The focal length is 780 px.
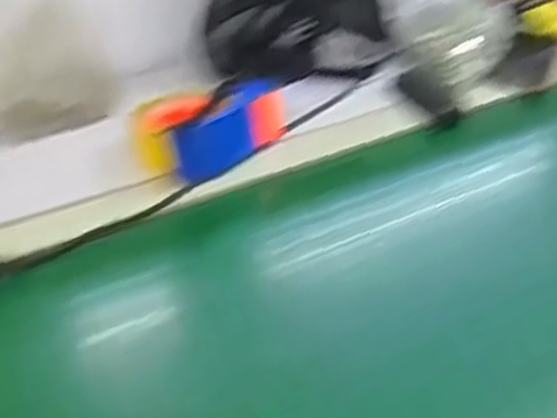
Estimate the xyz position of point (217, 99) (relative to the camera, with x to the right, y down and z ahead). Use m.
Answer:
(-0.066, -0.119, 0.841)

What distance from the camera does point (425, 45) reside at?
99.2cm

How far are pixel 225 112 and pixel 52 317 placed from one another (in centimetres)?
44.0

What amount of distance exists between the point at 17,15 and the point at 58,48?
0.228 feet

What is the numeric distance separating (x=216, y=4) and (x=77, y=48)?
180 millimetres

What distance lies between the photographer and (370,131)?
3.136ft

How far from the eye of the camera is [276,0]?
1.007 metres

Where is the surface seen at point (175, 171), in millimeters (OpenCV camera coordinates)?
(-103, -38, 776)

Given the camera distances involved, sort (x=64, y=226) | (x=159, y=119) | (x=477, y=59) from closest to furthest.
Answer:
(x=64, y=226) < (x=159, y=119) < (x=477, y=59)

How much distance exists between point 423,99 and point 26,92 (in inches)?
18.07

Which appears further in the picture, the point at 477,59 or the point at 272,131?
the point at 477,59

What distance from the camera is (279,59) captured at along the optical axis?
1031mm

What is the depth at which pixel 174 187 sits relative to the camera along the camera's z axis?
77.1 cm

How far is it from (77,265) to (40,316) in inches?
3.39

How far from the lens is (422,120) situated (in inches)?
36.88

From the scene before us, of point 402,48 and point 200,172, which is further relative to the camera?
point 402,48

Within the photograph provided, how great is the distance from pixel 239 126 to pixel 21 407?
1.727 ft

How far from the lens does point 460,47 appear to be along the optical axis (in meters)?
0.972

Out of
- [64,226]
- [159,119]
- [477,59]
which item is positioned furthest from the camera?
[477,59]

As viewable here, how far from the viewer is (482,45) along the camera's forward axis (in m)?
0.968

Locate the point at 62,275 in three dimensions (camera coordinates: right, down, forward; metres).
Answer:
(-0.292, 0.089, 1.052)

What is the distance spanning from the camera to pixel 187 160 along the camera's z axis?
781mm

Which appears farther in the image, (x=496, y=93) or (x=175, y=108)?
(x=496, y=93)
